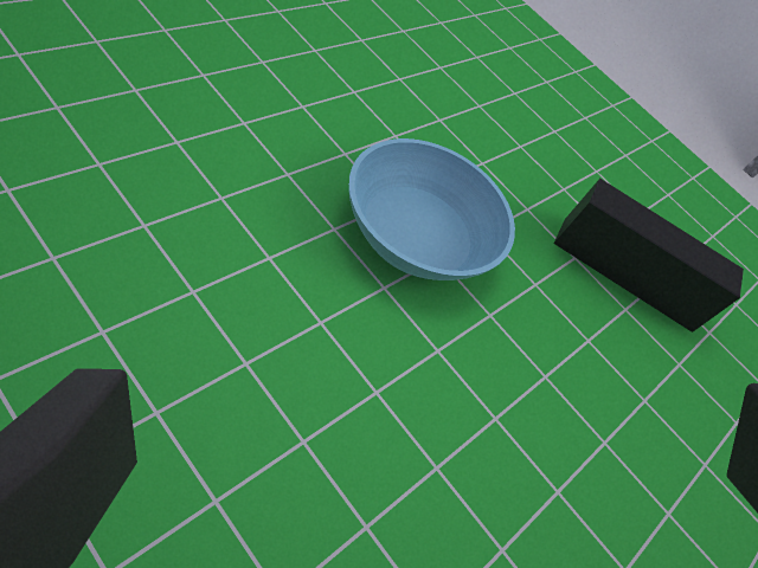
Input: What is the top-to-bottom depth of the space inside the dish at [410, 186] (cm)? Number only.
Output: 2.8
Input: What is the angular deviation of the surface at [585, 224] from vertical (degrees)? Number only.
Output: 0
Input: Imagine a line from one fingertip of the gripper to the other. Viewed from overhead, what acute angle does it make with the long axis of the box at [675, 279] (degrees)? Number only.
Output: 27
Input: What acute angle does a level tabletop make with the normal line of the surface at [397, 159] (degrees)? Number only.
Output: 30
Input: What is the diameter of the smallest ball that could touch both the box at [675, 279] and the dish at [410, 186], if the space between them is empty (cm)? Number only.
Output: 5.5
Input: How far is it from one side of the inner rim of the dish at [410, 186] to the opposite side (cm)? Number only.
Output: 11.1
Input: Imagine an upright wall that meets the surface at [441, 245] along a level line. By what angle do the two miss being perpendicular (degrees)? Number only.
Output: 0
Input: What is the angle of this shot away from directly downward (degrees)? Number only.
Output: 40
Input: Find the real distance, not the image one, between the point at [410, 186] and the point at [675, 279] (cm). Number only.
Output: 20.3
